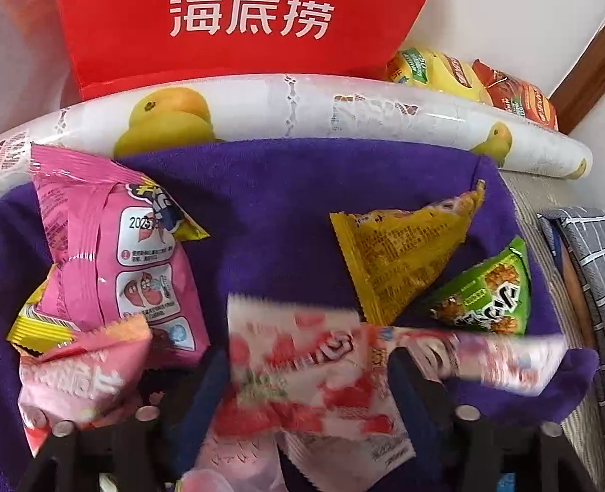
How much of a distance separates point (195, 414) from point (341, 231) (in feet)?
0.41

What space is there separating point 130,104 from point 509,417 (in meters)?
0.27

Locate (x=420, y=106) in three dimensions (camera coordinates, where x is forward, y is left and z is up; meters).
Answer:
(0.179, -0.077, 0.094)

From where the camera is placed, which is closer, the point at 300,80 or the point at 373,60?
the point at 300,80

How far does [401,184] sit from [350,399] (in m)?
0.14

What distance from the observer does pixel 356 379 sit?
11.4cm

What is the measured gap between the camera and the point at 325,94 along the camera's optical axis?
0.16 meters

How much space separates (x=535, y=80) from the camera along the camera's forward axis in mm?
360

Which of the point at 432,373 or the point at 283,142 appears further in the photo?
the point at 283,142

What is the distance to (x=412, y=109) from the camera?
177 millimetres

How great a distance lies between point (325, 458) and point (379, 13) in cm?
24.8

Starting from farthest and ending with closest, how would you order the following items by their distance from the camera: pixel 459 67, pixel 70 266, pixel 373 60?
pixel 459 67 > pixel 373 60 > pixel 70 266

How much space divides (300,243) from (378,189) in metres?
0.07

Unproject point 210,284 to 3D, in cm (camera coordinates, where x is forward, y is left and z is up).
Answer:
(14.9, 4.6, -1.9)

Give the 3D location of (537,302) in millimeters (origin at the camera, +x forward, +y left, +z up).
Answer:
(165, -162, -35)

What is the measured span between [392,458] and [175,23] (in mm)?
247

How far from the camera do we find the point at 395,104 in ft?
0.56

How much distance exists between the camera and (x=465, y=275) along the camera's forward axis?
0.15m

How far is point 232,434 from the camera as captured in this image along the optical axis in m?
0.10

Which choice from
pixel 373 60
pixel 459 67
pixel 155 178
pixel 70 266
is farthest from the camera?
pixel 459 67

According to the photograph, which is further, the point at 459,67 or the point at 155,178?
the point at 459,67

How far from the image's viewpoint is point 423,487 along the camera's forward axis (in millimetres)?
107

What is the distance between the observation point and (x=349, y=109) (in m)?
0.16
